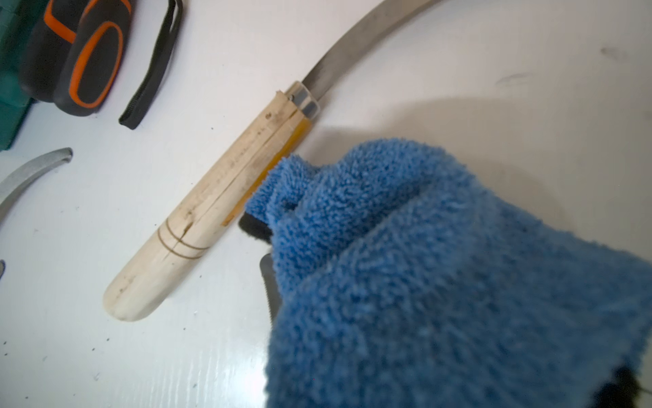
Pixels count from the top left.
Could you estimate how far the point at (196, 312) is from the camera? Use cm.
That's 12.4 cm.
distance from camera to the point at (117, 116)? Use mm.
Roughly 157 mm from the viewpoint.
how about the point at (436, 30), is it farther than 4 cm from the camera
yes
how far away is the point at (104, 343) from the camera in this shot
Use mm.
Approximately 137 mm.
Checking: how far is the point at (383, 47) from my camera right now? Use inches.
Roughly 4.5 in.
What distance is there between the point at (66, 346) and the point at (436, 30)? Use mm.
Around 273 mm.
